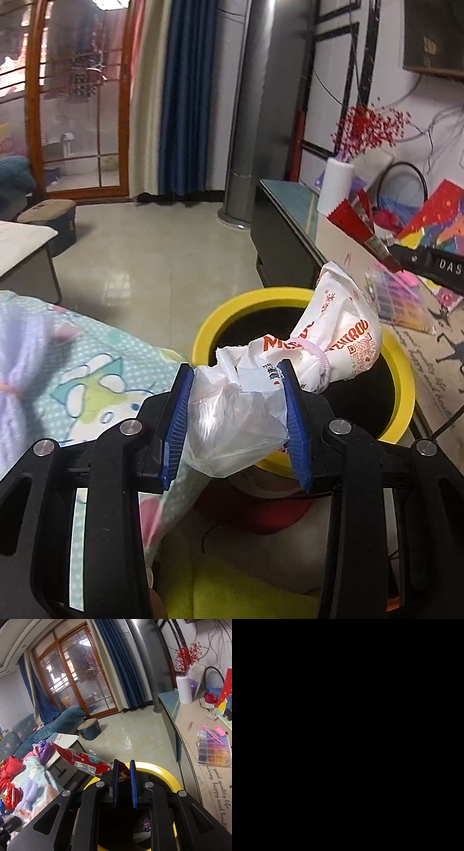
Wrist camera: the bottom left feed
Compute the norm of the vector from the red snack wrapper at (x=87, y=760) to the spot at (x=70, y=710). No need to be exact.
About 7 feet
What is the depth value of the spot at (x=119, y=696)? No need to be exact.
About 6 feet
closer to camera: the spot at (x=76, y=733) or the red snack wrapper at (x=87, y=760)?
The red snack wrapper at (x=87, y=760)
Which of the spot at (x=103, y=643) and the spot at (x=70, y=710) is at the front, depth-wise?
The spot at (x=103, y=643)
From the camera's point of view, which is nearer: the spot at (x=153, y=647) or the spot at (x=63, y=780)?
The spot at (x=63, y=780)
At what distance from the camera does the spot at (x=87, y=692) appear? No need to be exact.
About 7 feet
